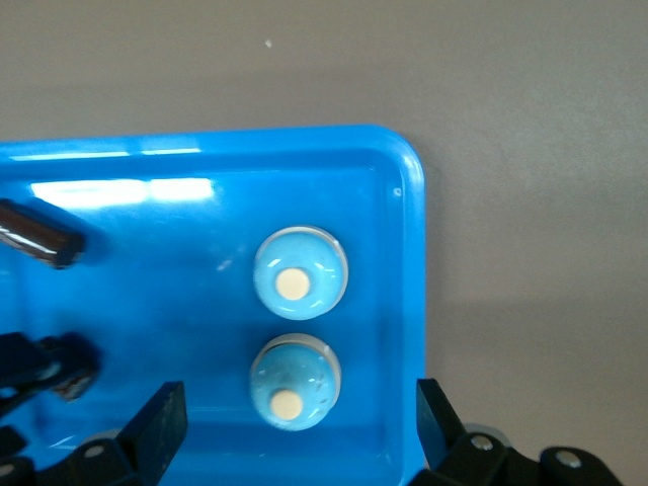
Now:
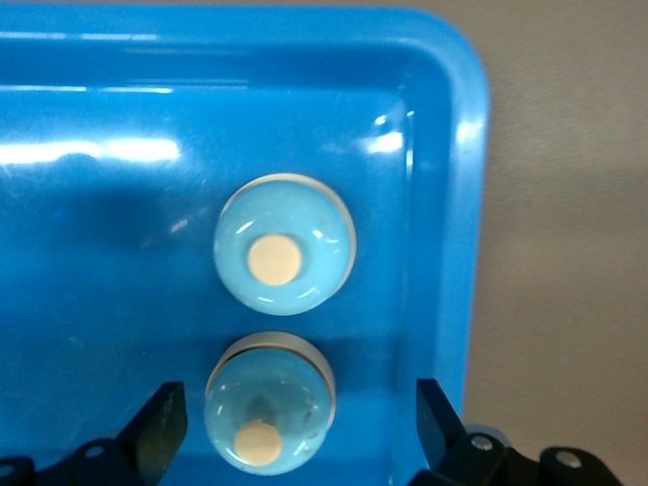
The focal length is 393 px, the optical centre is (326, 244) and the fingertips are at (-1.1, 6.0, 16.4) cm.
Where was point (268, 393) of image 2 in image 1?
[292, 373]
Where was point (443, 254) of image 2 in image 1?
[404, 276]
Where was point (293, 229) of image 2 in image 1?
[304, 264]
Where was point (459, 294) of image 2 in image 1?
[415, 303]
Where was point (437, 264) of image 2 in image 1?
[400, 283]
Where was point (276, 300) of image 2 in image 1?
[296, 310]
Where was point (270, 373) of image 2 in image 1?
[293, 360]
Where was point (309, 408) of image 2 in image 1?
[320, 382]
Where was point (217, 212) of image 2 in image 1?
[254, 253]
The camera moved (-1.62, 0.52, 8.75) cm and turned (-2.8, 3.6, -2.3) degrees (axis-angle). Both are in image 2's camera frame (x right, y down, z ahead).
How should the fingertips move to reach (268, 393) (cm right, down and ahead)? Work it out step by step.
In image 1: (292, 373)
Lens distortion: small
With the camera's turn undone = (292, 373) rotated by (2.8, -3.6, 2.3) degrees = (263, 351)
Shift in y = 351 - 393 = -42 px
Pixels from centre = 351 - 244 = 107 px
Depth = (focal length * move down - pixels from centre * move ahead) / shift = (393 * 0.52 - 107 * 8.75) / (-42) = (204.36 - 936.25) / (-42) = -731.89 / (-42) = 17.4 cm
Right of the camera = (x - centre x) * depth / focal length = (268 - 326) * 17.4 / 393 = -2.6 cm
Down from the camera = (y - centre y) * depth / focal length = (393 - 244) * 17.4 / 393 = 6.6 cm
Offset = (right, down, depth) - fingertips = (-2.6, 6.6, 17.4) - (-1.1, 6.0, 16.4) = (-1.5, 0.6, 1.0) cm
Between the fingers? maybe
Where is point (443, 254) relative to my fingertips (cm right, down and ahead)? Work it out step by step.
In image 1: (404, 276)
Lens distortion: small
With the camera's turn undone = (404, 276) rotated by (2.8, -3.6, 2.3) degrees = (377, 259)
Shift in x = 377 - 443 = -66 px
Pixels from centre = 377 - 326 = 51 px
Depth = (focal length * move right - pixels from centre * move ahead) / shift = (393 * (-1.62) - 51 * 8.75) / (-66) = (-636.66 - 446.25) / (-66) = -1082.91 / (-66) = 16.4 cm
Right of the camera = (x - centre x) * depth / focal length = (443 - 326) * 16.4 / 393 = 4.9 cm
Down from the camera = (y - centre y) * depth / focal length = (254 - 244) * 16.4 / 393 = 0.4 cm
Offset = (right, down, depth) - fingertips = (4.9, 0.4, 16.4) - (-1.1, 6.0, 16.4) = (6.0, -5.6, 0.0) cm
Between the fingers? no
